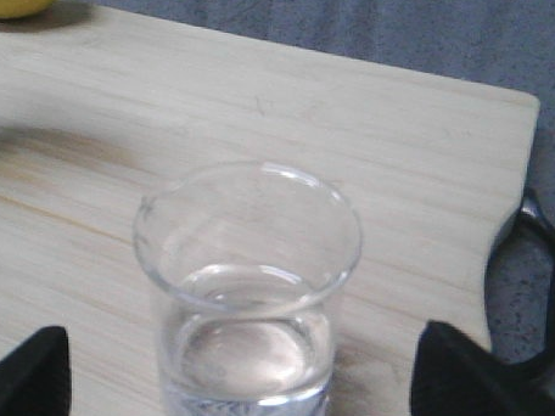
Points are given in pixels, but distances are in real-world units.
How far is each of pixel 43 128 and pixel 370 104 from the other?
0.515 ft

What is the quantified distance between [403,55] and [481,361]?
32.4 cm

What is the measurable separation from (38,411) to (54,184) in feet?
0.513

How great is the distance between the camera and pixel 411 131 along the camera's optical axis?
279mm

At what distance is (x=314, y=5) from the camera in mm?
460

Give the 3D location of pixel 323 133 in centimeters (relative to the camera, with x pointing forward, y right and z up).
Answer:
(27.5, 2.1, 3.4)

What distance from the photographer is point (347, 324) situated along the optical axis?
0.605ft

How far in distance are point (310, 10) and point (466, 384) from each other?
400 mm

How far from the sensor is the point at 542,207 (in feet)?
0.877

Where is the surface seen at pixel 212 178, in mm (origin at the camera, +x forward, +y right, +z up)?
(143, -16, 7)

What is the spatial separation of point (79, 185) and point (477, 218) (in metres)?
0.155

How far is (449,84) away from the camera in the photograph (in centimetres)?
31.8

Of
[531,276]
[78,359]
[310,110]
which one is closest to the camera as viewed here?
[78,359]

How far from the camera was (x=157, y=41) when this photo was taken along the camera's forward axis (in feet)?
1.152

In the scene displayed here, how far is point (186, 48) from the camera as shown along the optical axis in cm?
34.6

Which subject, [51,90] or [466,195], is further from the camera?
[51,90]

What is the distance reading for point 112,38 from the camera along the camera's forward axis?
353 mm

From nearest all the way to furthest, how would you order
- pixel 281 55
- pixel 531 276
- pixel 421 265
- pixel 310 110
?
pixel 421 265 → pixel 531 276 → pixel 310 110 → pixel 281 55

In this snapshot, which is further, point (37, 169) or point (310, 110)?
point (310, 110)

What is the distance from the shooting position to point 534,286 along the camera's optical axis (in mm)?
226

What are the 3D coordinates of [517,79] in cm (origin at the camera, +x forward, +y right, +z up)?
(36.9, 14.5, 7.8)

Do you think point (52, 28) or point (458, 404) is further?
point (52, 28)

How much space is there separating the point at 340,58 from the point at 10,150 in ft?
0.602
